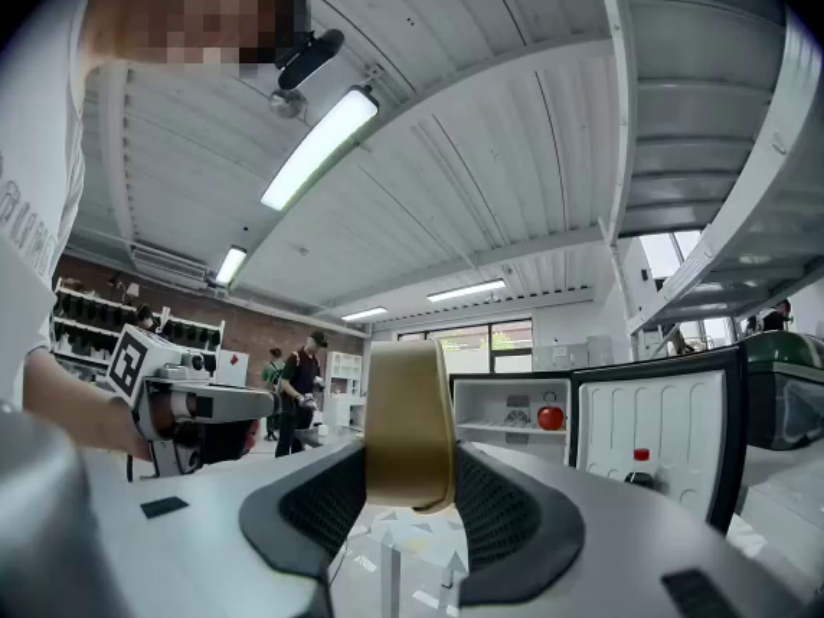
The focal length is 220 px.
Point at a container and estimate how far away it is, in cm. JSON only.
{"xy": [408, 418], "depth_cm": 10.0}
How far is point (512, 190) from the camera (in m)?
1.725
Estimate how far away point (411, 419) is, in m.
0.100
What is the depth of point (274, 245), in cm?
259.1
